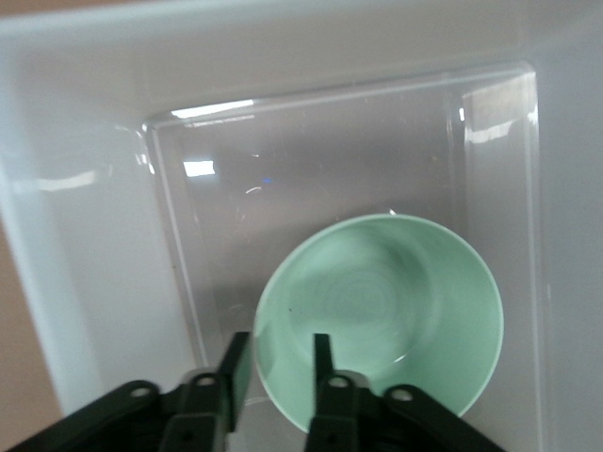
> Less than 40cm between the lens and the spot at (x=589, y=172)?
yes
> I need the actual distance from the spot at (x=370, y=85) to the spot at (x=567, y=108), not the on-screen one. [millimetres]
118
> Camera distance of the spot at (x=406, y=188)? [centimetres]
21.4
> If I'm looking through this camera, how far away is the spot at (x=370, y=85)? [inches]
8.0
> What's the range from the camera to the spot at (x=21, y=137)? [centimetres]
11.8
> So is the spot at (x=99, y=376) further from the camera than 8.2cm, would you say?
yes
